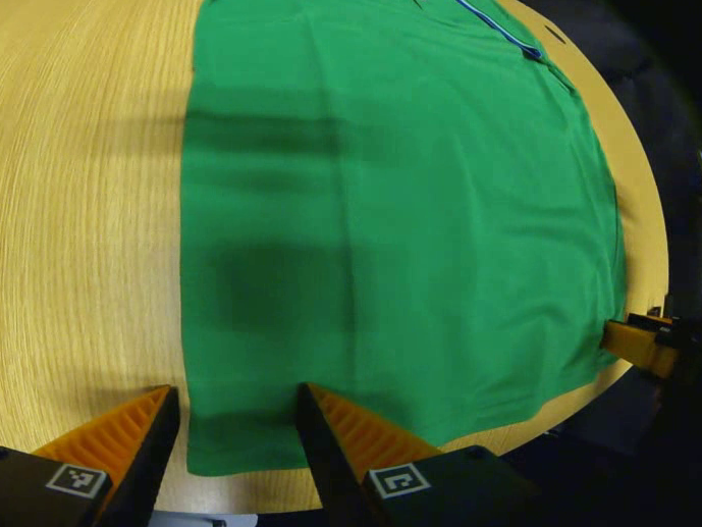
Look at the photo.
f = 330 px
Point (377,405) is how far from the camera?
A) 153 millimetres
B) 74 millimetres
A) 153 millimetres
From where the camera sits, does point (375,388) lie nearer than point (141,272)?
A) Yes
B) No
B) No
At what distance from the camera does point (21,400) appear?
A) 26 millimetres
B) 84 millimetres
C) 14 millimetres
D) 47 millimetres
B) 84 millimetres
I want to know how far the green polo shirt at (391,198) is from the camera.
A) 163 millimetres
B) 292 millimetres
A) 163 millimetres
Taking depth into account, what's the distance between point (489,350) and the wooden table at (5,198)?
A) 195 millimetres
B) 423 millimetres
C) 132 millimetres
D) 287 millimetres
D) 287 millimetres
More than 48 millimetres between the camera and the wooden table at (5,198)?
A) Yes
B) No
A) Yes
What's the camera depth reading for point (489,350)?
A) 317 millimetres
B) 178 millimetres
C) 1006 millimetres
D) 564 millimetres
B) 178 millimetres
